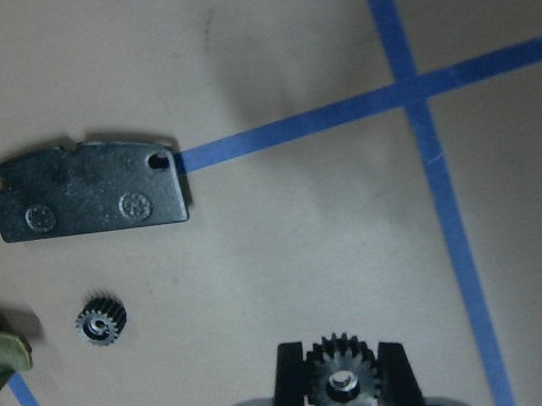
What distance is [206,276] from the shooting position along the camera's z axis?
0.850 ft

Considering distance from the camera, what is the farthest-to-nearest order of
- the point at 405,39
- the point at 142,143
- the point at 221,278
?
the point at 221,278 → the point at 142,143 → the point at 405,39

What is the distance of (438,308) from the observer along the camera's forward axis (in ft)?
0.83

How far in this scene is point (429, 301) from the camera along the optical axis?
251 millimetres

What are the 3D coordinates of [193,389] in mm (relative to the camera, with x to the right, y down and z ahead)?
(-41, 98, 284)

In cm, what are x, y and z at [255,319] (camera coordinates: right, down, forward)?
(-0.8, 5.8, 26.5)

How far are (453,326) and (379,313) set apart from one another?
0.120 ft

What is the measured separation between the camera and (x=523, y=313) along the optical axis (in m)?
0.25

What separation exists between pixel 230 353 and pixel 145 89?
13.8 cm

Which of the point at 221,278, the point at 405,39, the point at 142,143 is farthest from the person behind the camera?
the point at 221,278

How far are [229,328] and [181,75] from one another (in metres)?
0.13

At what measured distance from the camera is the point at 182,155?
237 millimetres

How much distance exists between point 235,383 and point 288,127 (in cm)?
14.0

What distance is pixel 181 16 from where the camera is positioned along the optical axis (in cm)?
21.6

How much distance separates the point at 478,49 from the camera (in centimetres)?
20.7

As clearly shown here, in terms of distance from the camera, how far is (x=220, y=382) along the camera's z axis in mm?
281

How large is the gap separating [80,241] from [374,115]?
15.1 cm

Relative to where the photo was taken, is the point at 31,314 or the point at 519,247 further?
the point at 31,314

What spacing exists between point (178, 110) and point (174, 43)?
0.03m

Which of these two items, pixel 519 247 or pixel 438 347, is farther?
pixel 438 347

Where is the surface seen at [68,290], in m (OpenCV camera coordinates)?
(-0.101, 0.044, 0.271)

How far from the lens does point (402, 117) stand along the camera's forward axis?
220 millimetres

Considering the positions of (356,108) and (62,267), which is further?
(62,267)
